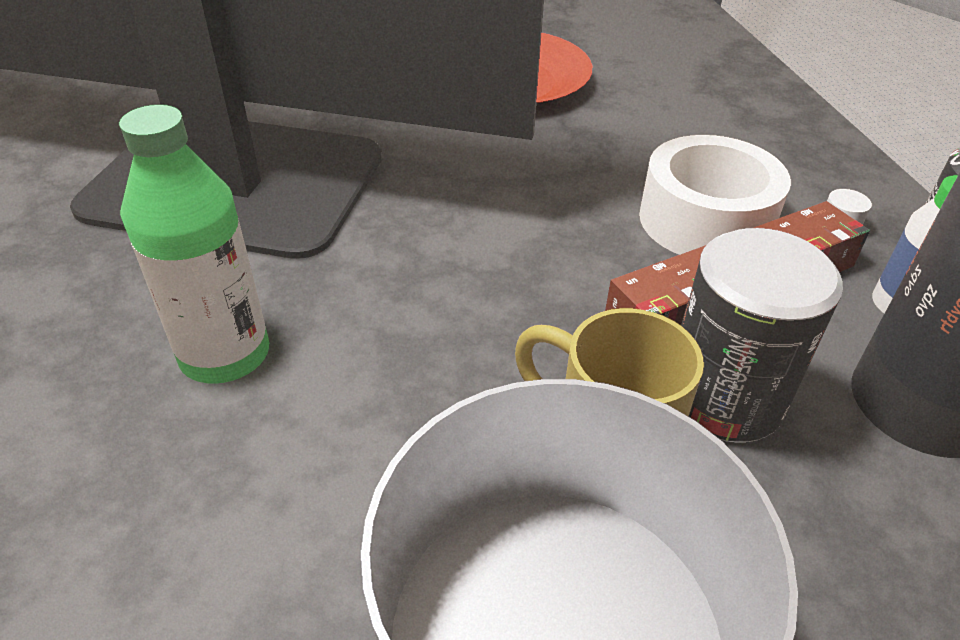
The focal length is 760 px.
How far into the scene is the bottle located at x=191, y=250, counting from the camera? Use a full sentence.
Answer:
The bottle located at x=191, y=250 lies at roughly 41.0 cm from the camera.
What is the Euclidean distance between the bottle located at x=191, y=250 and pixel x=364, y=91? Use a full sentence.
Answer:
From the bottle located at x=191, y=250 to pixel x=364, y=91 it is 20.5 cm.
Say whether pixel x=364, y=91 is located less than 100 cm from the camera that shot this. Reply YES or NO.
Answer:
YES.
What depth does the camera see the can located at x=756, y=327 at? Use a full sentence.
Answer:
The can located at x=756, y=327 appears at a camera distance of 38.7 cm.
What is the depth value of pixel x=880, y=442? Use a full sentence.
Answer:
Pixel x=880, y=442 has a depth from the camera of 45.6 cm.
